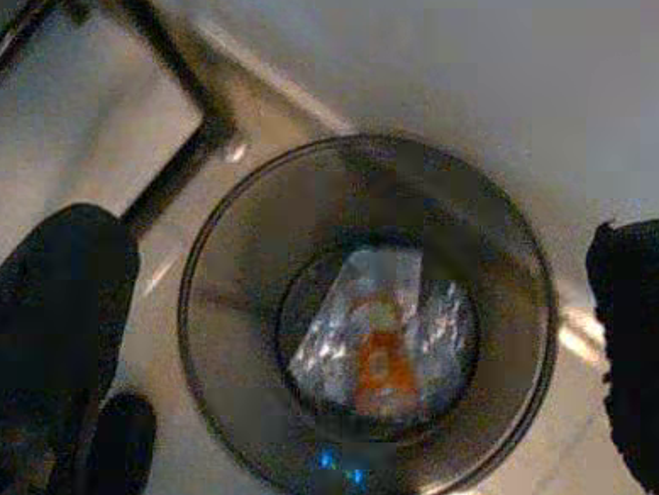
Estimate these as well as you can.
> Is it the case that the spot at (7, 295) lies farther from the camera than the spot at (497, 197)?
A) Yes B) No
B)
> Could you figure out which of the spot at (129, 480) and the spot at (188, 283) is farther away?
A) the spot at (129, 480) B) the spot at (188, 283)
A)
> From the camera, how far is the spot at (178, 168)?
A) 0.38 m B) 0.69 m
B)
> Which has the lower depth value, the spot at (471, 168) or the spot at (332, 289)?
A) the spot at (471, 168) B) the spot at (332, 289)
A)
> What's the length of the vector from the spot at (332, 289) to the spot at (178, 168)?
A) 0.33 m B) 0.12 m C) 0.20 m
C)
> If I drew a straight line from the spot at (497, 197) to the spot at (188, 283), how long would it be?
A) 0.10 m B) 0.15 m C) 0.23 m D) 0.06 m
C)
